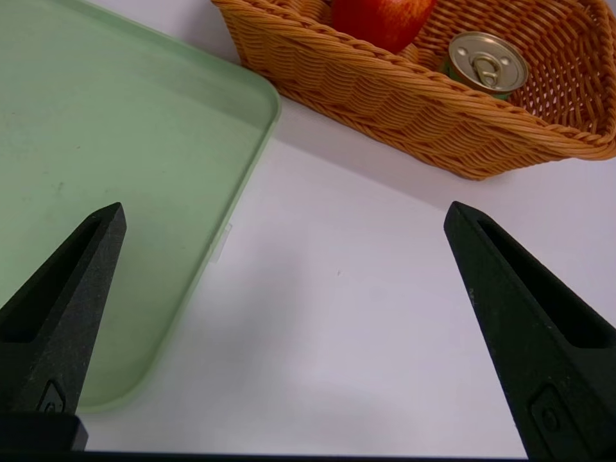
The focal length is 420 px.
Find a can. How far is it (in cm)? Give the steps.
Position in the image: (485, 65)
Edge pixels: (449, 48), (526, 78)
Span in the image = sqrt((526 - 449)^2 + (78 - 48)^2) = 83 px
Physical span ≈ 6.6 cm
Depth = focal length * physical span / span in the image = 420 * 6.6 / 83 = 33.4 cm
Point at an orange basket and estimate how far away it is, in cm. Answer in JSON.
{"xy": [477, 135], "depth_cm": 28.1}
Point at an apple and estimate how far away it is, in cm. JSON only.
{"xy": [382, 21], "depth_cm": 31.8}
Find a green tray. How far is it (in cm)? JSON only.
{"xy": [29, 113], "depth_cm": 29.1}
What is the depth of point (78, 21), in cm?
34.0
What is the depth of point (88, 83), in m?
0.313
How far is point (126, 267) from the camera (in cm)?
25.3
